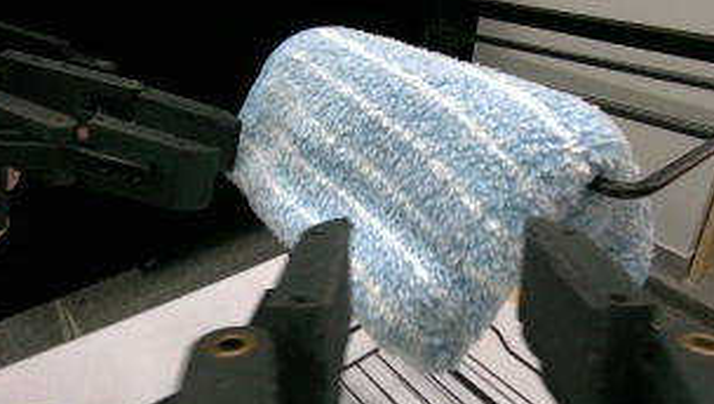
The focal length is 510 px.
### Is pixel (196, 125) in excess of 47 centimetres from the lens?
No

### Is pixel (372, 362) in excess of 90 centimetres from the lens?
No

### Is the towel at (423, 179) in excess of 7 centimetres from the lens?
Yes

